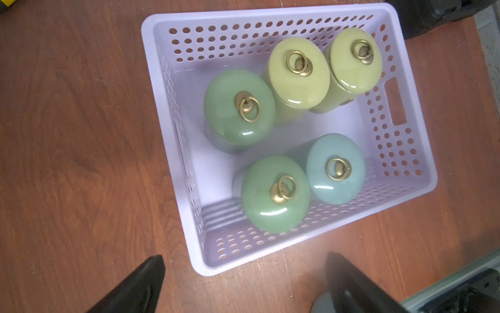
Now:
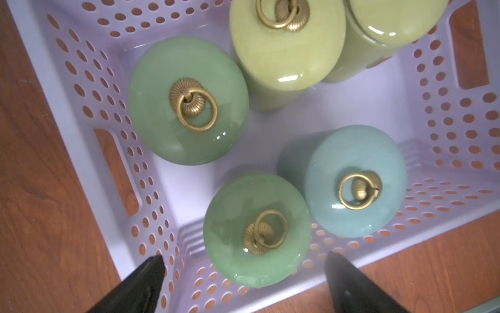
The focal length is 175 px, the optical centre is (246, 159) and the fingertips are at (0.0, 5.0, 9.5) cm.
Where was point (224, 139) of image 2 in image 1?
[261, 130]
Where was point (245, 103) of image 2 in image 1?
[273, 111]
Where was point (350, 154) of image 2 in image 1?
[334, 148]
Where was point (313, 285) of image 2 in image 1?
[306, 238]
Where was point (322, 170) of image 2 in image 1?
[317, 156]
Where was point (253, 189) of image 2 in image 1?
[276, 163]
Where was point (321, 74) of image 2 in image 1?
[315, 103]
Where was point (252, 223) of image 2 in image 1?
[276, 183]
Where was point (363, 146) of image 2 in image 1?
[341, 144]
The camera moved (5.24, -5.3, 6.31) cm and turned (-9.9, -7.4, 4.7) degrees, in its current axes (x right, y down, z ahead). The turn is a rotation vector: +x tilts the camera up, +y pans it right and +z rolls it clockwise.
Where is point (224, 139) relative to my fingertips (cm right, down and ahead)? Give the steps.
Match in image 1: (261, 130)
Lens distortion: small
Corrected for the turn = (261, 130) rotated by (9.9, 7.4, -4.7) degrees = (282, 95)
Disparity in x = 282 - 224 = 58 px
Pixels from centre = 282 - 246 = 36 px
Depth = (focal length × move right - pixels from centre × move ahead) / disparity = (175 × 5.24 - 36 × 6.31) / 58 = (917 - 227.16) / 58 = 689.84 / 58 = 11.9 cm
Right of the camera ≈ -1.5 cm
Down from the camera ≈ -1.2 cm
Offset = (right, down, depth) - fingertips = (-1.5, -1.2, 11.9) - (0.0, 5.0, 9.5) = (-1.5, -6.2, 2.4) cm
Between the fingers? no
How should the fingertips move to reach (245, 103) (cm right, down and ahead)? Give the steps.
Match in image 1: (273, 111)
Lens distortion: small
Corrected for the turn = (273, 111) rotated by (9.9, 7.4, -4.7) degrees = (294, 71)
Disparity in x = 294 - 245 = 49 px
Pixels from centre = 294 - 246 = 48 px
Depth = (focal length × move right - pixels from centre × move ahead) / disparity = (175 × 5.24 - 48 × 6.31) / 49 = (917 - 302.88) / 49 = 614.12 / 49 = 12.5 cm
Right of the camera ≈ -0.1 cm
Down from the camera ≈ -3.7 cm
Offset = (right, down, depth) - fingertips = (-0.1, -3.7, 12.5) - (0.0, 5.0, 9.5) = (-0.1, -8.7, 3.0) cm
Between the fingers? no
